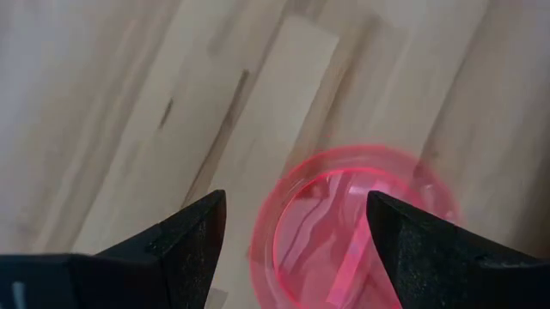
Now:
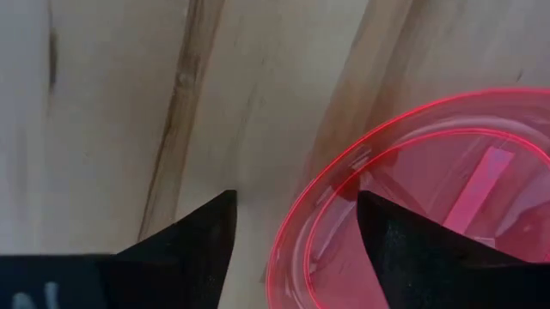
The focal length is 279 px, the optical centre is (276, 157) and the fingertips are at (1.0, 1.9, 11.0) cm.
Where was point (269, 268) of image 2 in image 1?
[251, 247]
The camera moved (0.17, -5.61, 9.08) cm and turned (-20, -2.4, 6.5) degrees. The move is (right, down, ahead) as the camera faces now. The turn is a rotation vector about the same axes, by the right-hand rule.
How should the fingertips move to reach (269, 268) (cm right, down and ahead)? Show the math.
In image 1: (251, 247)
Lens distortion: small
Corrected for the turn = (251, 247) rotated by (20, 2.4, -6.5) degrees = (268, 148)
Parallax in y = 148 - 268 = -120 px
Pixels from centre = 148 - 157 = -9 px
Depth = (focal length × move down - pixels from centre × move ahead) / parallax = (279 × (-5.61) - (-9) × 9.08) / (-120) = (-1565.19 - (-81.72)) / (-120) = -1483.47 / (-120) = 12.4 cm
Right of the camera = (x - centre x) × depth / focal length = (269 - 276) × 12.4 / 279 = -0.3 cm
Down from the camera = (y - centre y) × depth / focal length = (268 - 157) × 12.4 / 279 = 4.9 cm
From the fingertips = (right, down, depth) - fingertips = (-0.3, 4.9, 12.4) - (1.0, 1.9, 11.0) = (-1.3, 3.0, 1.4) cm
Would the fingertips close on that exact spot? no
